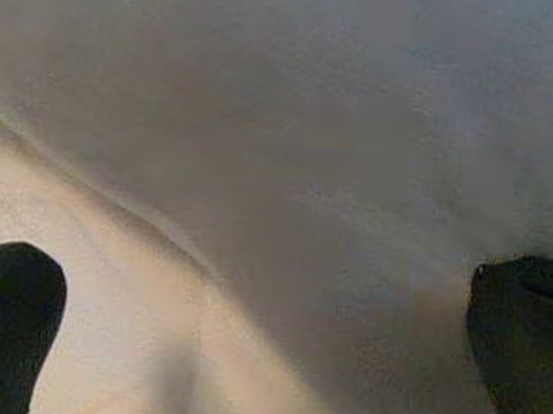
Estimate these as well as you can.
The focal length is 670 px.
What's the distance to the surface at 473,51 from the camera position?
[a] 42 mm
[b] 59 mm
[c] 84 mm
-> c
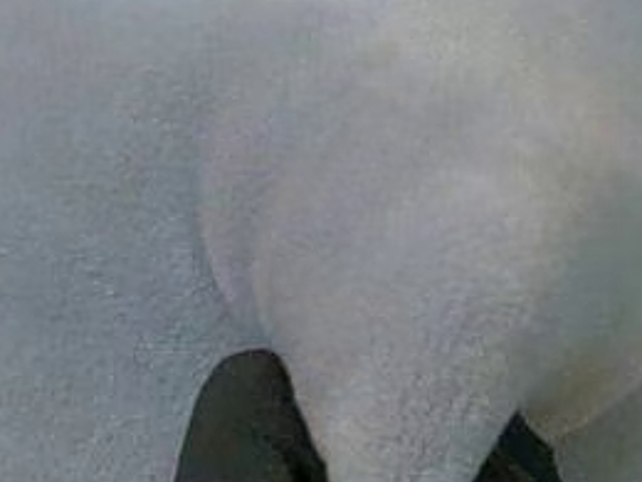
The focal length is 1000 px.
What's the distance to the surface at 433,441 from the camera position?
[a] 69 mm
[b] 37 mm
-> a
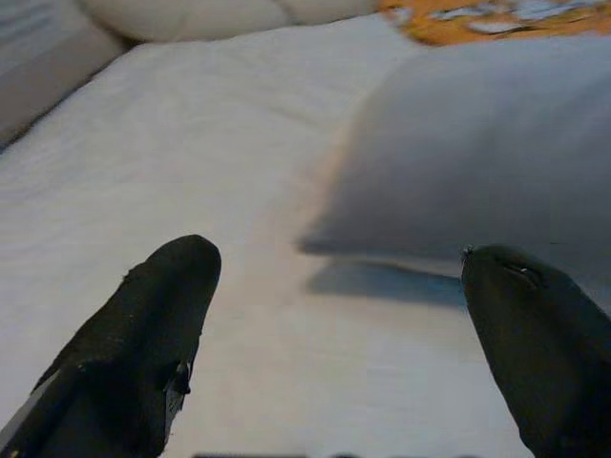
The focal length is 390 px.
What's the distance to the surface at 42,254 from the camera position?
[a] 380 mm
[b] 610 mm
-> a
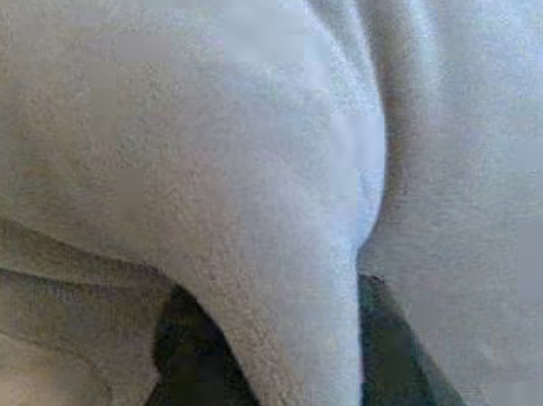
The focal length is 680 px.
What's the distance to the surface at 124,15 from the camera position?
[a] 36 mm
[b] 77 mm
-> b
